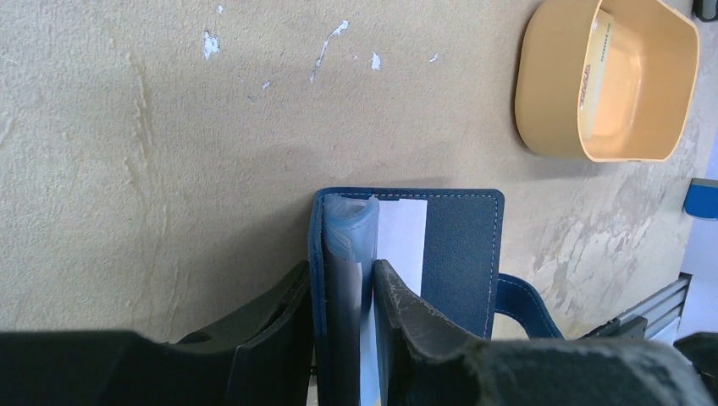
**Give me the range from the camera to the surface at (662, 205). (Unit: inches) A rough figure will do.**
18 inches.

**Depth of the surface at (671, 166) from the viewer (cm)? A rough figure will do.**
44 centimeters.

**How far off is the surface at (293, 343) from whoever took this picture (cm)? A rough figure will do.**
9 centimeters.

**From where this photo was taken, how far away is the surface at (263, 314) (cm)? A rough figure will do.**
9 centimeters.

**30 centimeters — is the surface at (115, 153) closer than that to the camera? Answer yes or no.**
Yes.

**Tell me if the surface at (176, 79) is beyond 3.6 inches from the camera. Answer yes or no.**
Yes.

